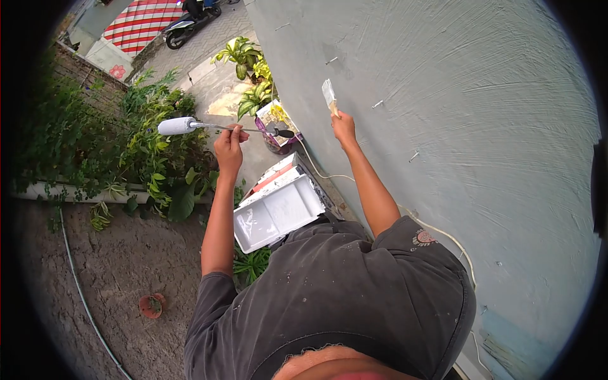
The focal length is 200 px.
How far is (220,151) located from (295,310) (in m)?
0.38

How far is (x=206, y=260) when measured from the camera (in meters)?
0.40

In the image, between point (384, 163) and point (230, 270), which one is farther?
point (384, 163)

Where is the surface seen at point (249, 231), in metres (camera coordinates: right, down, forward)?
(-0.236, 0.172, 0.739)

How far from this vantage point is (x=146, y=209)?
4.453ft

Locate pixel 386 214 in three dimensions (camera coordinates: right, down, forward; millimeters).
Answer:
(192, 65, 459)

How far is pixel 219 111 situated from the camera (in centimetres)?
272.2

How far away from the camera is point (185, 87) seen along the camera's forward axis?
3057mm

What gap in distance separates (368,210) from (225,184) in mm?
369

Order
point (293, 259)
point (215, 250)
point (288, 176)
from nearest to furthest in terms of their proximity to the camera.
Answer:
point (293, 259)
point (215, 250)
point (288, 176)

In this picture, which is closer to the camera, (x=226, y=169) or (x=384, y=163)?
(x=226, y=169)

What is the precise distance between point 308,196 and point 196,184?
1930mm

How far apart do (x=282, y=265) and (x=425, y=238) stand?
25.8 centimetres

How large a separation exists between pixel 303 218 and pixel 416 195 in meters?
0.41

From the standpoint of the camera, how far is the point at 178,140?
1.80 meters

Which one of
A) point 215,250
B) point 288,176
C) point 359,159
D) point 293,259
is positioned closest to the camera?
point 293,259

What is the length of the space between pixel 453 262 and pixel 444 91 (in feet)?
0.92

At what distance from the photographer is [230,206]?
46.6 cm

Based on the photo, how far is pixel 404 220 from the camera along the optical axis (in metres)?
0.37

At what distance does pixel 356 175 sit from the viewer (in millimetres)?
512

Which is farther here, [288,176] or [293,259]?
[288,176]

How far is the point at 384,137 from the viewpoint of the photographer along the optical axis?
1.955 ft

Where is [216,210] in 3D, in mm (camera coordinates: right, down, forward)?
(-229, 53, 443)
